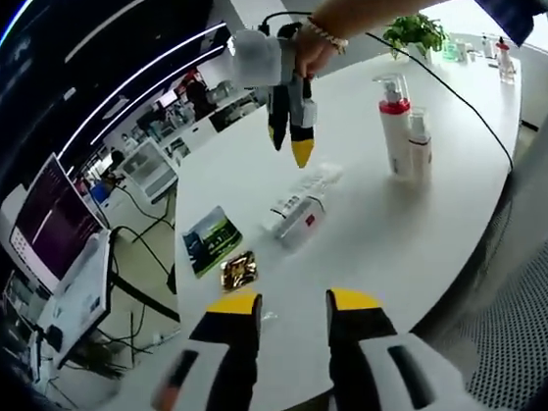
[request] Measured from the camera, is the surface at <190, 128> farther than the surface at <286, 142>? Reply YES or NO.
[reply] YES.
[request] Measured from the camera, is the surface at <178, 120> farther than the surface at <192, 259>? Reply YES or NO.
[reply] YES.
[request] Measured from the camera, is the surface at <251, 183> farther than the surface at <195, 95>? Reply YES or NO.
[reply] NO.
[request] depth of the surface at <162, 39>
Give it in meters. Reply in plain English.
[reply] The depth is 2.85 metres.
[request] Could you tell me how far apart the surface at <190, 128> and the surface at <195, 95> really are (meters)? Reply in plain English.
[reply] approx 1.85 metres
